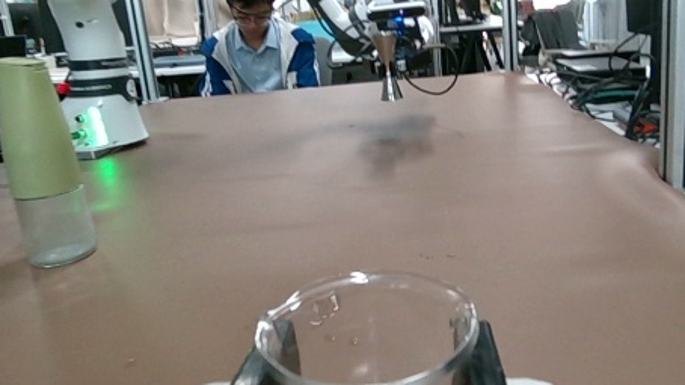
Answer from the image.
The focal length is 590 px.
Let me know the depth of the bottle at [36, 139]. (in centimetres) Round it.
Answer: about 63 centimetres
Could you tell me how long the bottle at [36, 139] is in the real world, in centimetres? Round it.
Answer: about 23 centimetres
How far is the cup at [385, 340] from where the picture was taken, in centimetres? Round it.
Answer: about 16 centimetres
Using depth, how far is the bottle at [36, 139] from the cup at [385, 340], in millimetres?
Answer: about 620 millimetres
